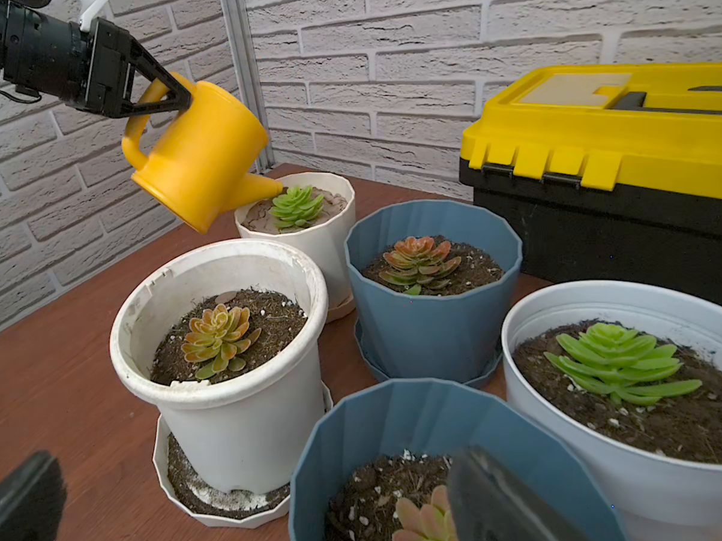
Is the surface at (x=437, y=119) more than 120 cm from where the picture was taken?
Nope.
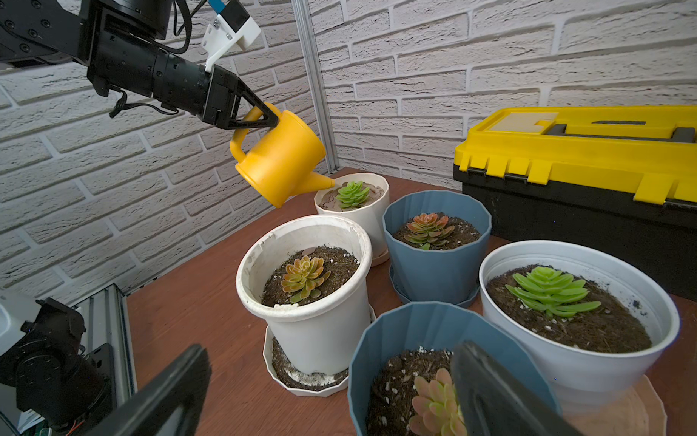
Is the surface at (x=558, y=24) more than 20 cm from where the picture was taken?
Yep.
